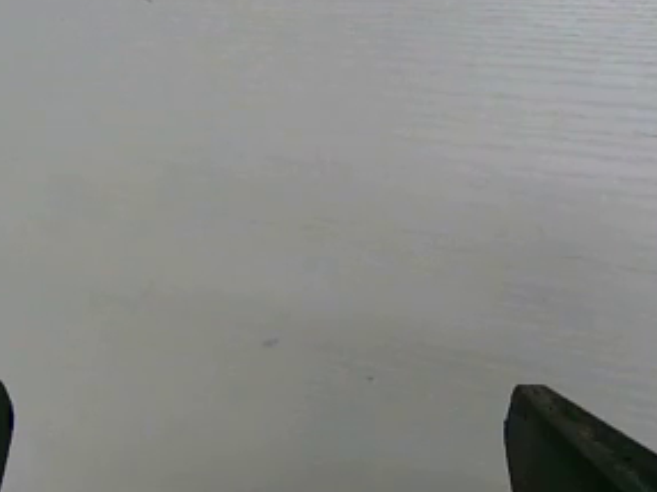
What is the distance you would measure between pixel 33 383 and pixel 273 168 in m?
0.129

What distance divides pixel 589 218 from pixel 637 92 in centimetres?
4.2

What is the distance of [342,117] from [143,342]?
0.111 metres

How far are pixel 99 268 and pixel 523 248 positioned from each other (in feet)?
0.513

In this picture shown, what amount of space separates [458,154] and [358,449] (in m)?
0.108

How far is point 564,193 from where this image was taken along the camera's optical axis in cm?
29.9

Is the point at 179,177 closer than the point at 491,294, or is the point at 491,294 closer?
the point at 491,294

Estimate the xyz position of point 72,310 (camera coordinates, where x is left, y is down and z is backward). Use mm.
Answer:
(99, 25, -342)

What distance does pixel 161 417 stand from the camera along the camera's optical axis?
13.16 inches

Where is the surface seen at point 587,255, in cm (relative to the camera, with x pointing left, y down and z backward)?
(-8.4, 0.3, -29.8)

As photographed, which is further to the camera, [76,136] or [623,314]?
[76,136]

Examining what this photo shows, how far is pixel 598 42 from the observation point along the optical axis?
0.296 m

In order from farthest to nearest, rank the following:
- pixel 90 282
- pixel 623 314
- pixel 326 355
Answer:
pixel 90 282 → pixel 326 355 → pixel 623 314

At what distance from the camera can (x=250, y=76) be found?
32.4 centimetres

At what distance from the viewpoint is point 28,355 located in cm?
34.7

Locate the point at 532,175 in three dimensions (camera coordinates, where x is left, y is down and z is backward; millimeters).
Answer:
(-67, -23, -301)

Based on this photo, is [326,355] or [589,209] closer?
[589,209]

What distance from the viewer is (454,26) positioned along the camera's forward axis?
0.307 metres

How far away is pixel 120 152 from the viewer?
1.103 ft

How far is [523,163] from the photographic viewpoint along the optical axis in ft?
0.990

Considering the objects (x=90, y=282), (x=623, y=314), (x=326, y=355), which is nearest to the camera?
(x=623, y=314)

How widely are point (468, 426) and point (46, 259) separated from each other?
17.1 cm

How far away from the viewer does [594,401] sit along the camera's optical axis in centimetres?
29.8
